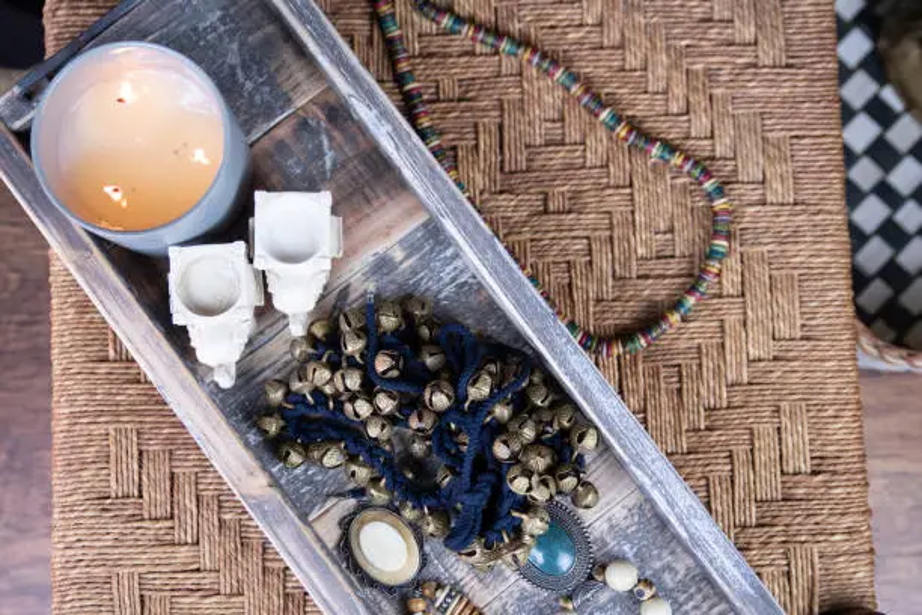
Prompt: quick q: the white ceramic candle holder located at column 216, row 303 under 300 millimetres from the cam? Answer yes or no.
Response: No.

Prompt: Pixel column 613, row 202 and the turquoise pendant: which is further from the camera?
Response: pixel column 613, row 202

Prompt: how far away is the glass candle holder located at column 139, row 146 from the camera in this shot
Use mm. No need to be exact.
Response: 602

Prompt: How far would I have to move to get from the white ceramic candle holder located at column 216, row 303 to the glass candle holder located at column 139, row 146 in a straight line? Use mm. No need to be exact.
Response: 82

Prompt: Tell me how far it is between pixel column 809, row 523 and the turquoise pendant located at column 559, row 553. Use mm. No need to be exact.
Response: 188

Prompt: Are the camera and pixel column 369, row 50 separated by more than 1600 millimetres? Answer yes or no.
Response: No.

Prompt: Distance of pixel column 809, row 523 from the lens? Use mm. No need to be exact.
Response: 764

